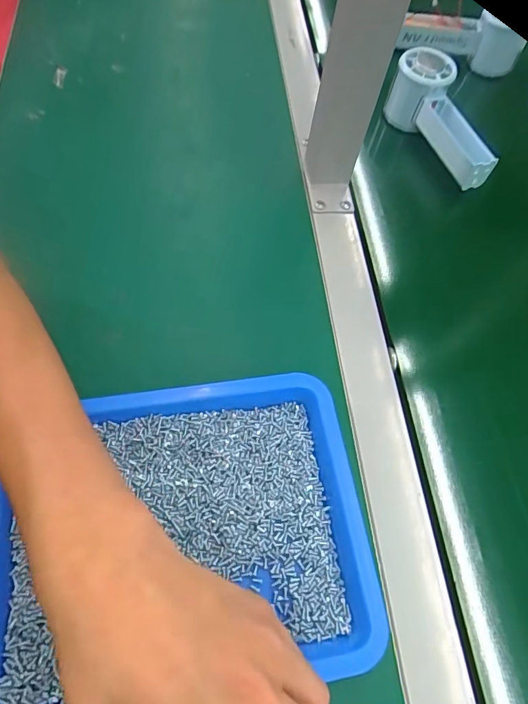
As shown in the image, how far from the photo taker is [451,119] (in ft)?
1.391

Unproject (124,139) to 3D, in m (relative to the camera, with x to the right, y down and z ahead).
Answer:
(-0.148, -0.225, 0.465)

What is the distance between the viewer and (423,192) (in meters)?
0.587

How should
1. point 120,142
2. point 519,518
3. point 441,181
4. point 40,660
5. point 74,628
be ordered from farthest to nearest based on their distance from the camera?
point 519,518
point 441,181
point 120,142
point 40,660
point 74,628

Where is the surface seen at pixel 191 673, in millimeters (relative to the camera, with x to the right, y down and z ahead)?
(-26, 115, 158)

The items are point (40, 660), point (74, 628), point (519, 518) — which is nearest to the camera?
point (74, 628)

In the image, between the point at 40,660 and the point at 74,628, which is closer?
the point at 74,628

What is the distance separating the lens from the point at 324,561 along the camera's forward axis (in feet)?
0.893

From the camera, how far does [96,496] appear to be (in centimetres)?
19.7

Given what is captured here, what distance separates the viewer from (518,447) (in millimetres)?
984

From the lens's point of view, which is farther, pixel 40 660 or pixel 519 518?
pixel 519 518

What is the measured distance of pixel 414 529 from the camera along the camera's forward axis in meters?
0.290

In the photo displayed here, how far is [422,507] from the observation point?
298mm

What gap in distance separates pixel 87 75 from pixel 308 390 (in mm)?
418

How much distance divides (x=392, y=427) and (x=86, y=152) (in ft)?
1.495

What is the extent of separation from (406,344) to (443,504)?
25.03 inches

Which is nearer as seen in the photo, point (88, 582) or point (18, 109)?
point (88, 582)

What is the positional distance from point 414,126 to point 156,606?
0.475 meters

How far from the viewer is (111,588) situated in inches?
6.74

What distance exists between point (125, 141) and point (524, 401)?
2.947 feet

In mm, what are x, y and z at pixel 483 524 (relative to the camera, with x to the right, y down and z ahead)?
(522, 409, 1046)

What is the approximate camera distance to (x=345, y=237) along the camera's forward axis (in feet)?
1.286

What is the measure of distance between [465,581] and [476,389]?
0.763m
